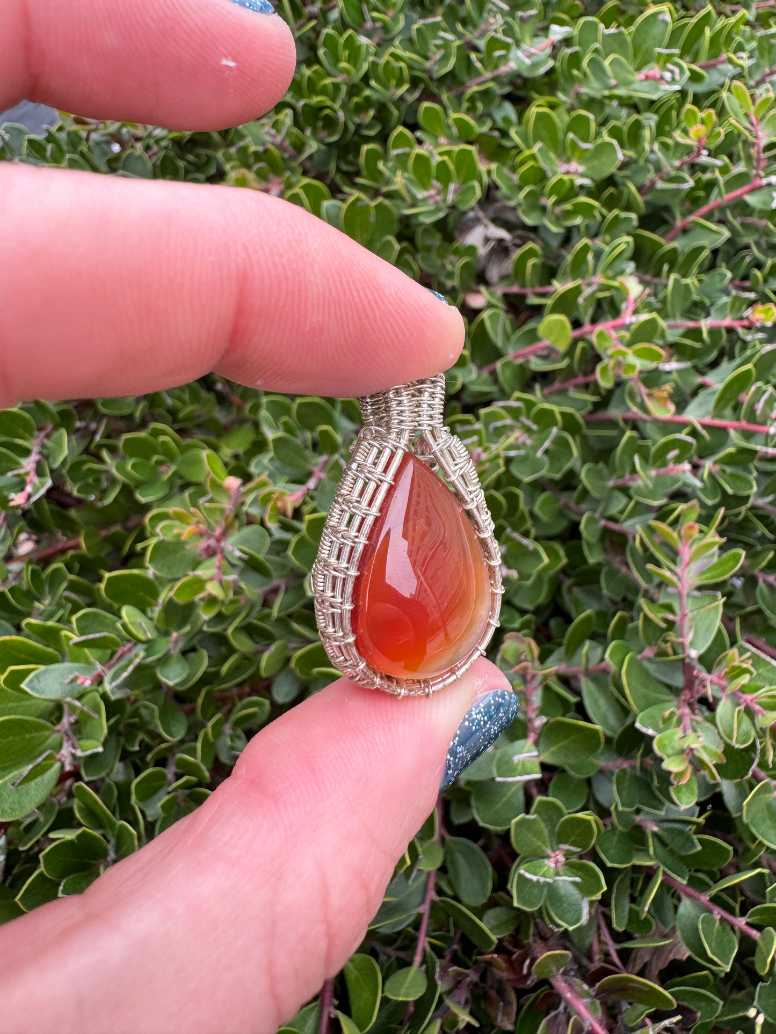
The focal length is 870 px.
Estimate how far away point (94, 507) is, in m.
0.098
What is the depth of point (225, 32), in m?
0.081
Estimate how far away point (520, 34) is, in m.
0.103
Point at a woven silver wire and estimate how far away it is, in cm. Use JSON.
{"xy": [364, 507], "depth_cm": 7.3}
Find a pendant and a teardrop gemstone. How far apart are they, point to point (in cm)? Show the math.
Pendant: pixel (408, 551), depth ≈ 7.3 cm
Teardrop gemstone: pixel (420, 579), depth ≈ 7.3 cm
Offset in the image plane ≈ 0.3 cm
Depth offset = 7.3 - 7.3 = 0.0 cm
Straight-line distance = √(offset in the image plane² + depth offset²) = √(0.3² + 0.0²) = 0.3 cm
